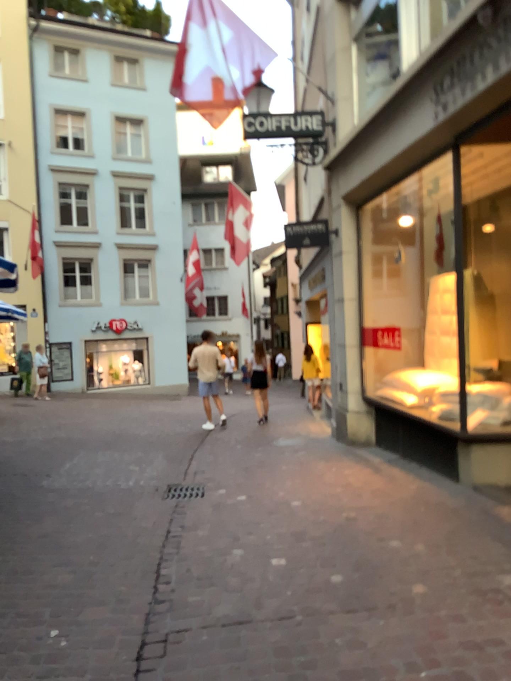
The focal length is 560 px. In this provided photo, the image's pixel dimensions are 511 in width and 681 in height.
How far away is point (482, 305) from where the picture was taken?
4613 mm

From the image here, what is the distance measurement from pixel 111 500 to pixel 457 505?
8.96ft

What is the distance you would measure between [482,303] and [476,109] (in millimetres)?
1536

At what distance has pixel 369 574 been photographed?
3.08 meters

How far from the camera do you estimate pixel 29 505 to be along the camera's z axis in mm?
4500

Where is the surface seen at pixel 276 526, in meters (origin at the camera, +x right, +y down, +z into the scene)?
(0.16, 1.35, 3.91)

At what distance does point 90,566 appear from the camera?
3.39m

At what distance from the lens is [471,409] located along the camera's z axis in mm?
4605

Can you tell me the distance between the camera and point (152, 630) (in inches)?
104

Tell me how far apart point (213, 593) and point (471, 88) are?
362 cm

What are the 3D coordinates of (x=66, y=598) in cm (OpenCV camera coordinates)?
(-100, 142, 299)

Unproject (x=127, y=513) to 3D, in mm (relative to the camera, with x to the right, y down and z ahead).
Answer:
(-981, 1398, 4336)

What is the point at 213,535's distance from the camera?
12.6 ft

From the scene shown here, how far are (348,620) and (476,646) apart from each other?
0.57 m

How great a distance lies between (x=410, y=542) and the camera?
11.4 feet

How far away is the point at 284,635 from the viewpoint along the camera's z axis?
8.28 ft
